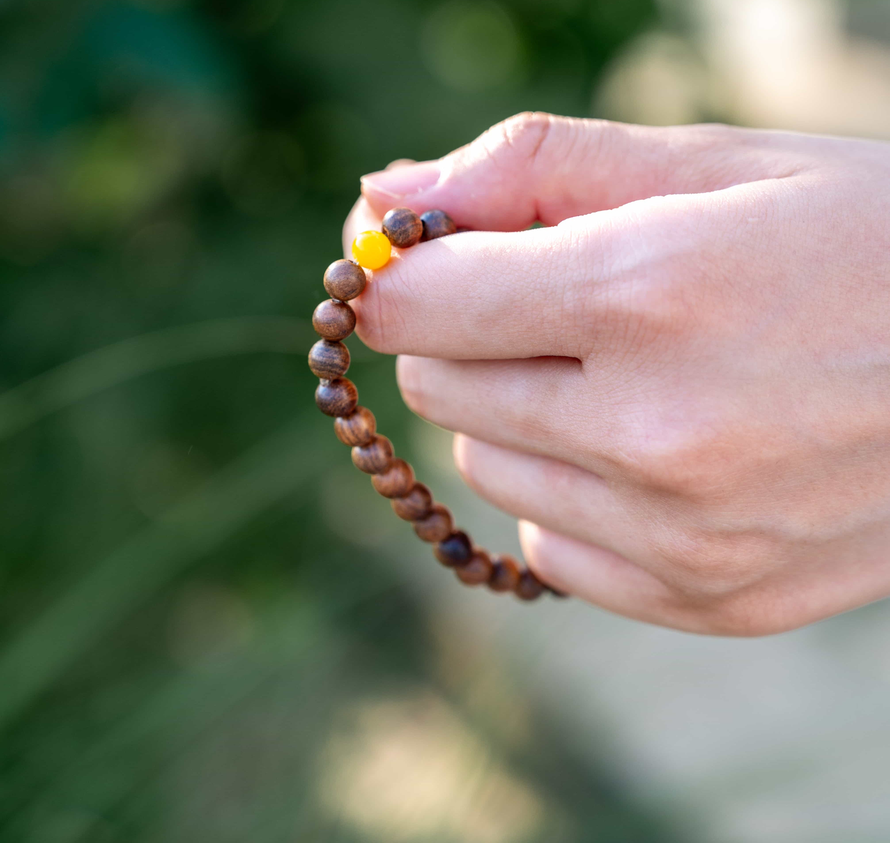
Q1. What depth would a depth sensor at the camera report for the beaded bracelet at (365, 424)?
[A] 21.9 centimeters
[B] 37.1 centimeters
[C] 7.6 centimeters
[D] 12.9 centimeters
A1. A

